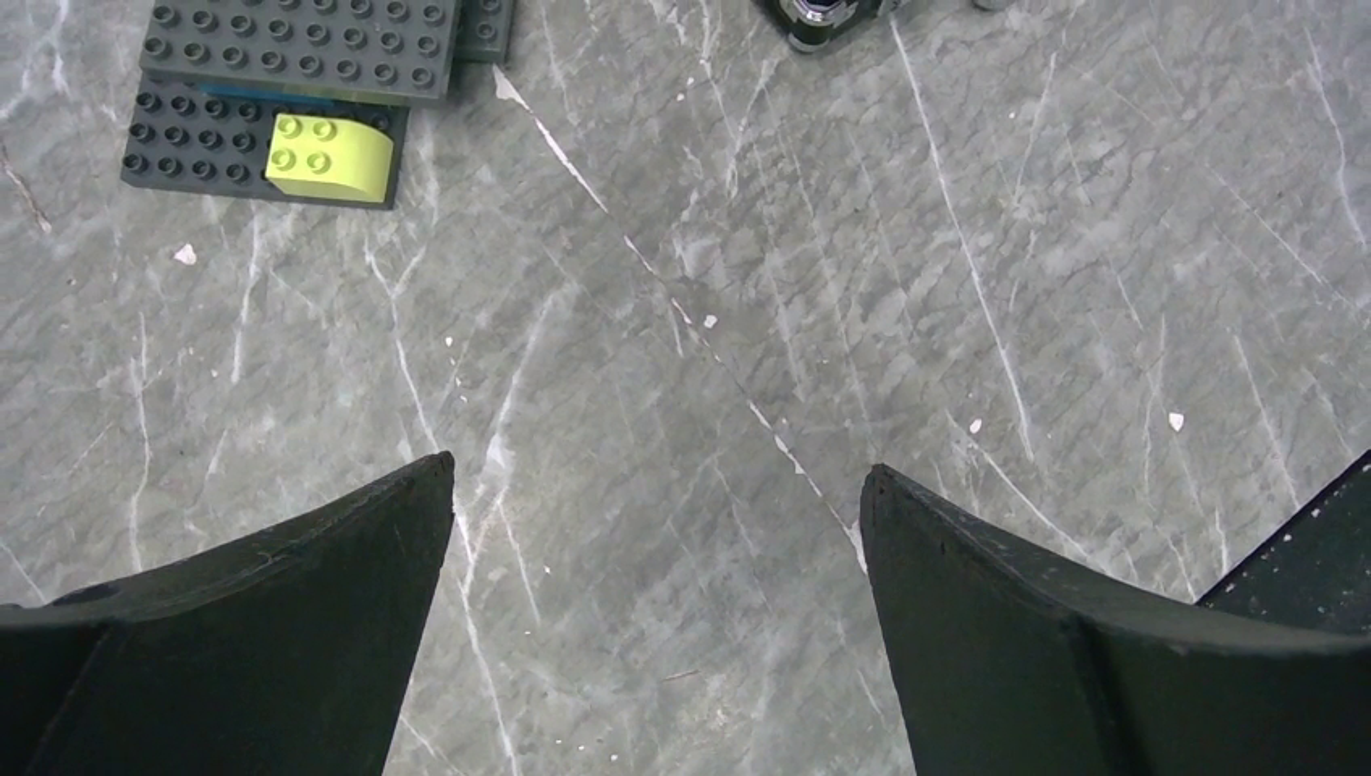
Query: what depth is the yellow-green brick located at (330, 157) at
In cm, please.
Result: Approx. 32 cm.
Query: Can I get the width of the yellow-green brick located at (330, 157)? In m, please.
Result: Approx. 0.04 m.
